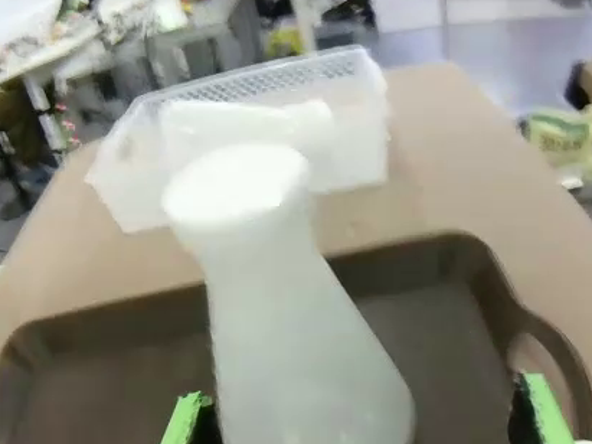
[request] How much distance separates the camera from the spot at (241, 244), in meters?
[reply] 0.167
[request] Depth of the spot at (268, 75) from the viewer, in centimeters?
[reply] 61.6
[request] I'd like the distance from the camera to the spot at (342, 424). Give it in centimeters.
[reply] 21.7
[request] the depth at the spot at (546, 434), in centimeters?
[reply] 9.6
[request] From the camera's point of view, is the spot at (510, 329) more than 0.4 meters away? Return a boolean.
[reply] False
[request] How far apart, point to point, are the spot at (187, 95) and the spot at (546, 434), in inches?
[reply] 23.5
